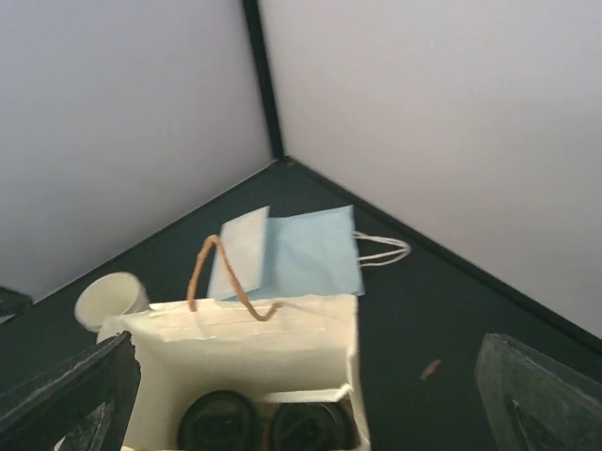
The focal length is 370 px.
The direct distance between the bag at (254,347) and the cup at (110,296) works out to 31.8 cm.
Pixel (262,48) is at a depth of 78.4 cm.
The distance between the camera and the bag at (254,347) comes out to 35.2 cm.
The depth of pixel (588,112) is 39.0 cm.
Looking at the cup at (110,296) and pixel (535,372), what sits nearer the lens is pixel (535,372).
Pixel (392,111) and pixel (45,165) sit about 60.8 cm from each other.
